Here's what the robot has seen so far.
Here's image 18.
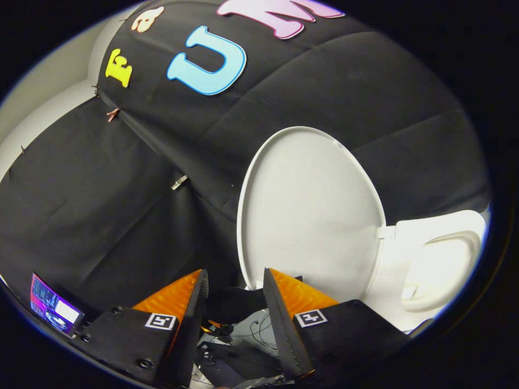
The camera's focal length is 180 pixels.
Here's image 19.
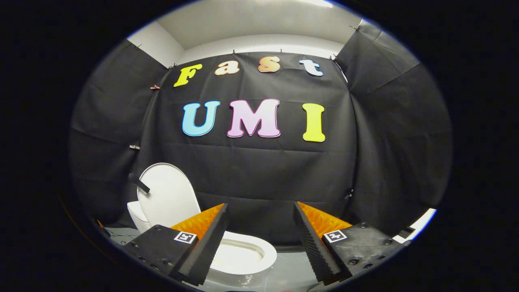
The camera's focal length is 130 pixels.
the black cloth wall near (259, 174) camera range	33 inches
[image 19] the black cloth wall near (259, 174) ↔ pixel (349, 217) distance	31 inches
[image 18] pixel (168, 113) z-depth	29 inches
